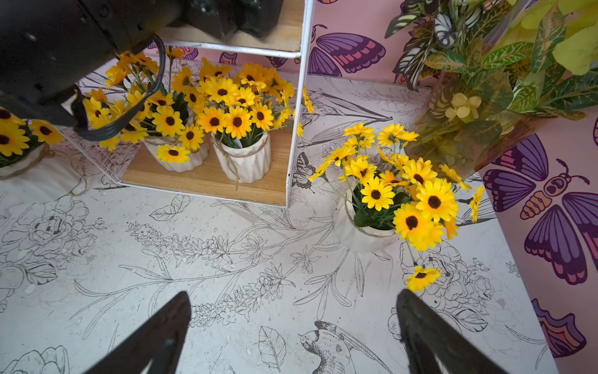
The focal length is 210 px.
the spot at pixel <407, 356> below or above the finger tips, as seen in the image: Below.
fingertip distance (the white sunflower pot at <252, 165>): 25.5 cm.
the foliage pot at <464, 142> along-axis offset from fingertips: 26.9 cm.
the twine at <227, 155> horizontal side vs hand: Left.
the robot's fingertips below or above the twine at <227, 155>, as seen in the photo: Below.
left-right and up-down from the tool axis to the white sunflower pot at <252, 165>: Left 6.8 cm, then down 3.6 cm.
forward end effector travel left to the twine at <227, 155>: 22.5 cm.
